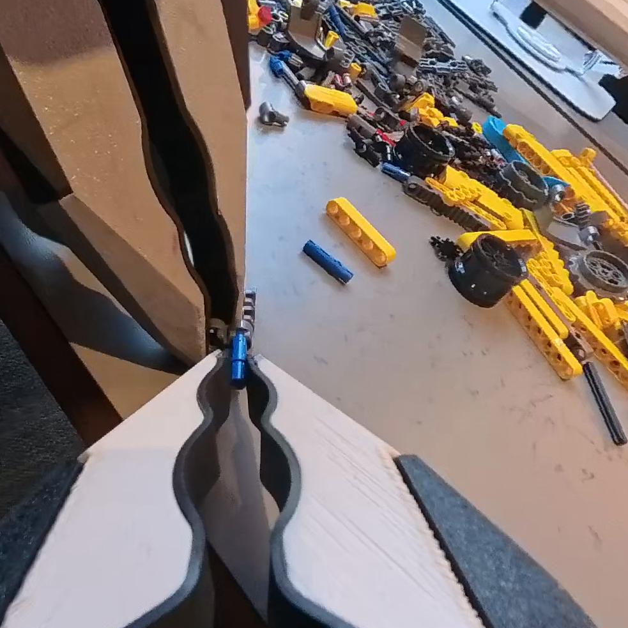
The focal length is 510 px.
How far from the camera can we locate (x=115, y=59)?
11.8 cm

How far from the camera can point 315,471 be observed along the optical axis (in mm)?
90

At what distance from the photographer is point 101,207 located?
0.376 ft

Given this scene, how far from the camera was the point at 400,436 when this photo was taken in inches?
7.26

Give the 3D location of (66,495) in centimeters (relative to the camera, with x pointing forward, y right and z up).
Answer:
(7.7, -4.2, -3.1)

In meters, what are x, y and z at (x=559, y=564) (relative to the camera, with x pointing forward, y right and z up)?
(0.182, 0.086, -0.091)

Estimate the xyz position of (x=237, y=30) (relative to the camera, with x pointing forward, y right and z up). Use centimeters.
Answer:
(14.9, -2.2, 7.0)

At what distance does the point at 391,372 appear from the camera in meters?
0.20

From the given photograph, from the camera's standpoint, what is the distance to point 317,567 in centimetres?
6.9

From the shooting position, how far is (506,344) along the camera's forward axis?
0.26 metres

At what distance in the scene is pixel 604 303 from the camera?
1.009 feet

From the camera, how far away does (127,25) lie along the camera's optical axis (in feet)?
0.43
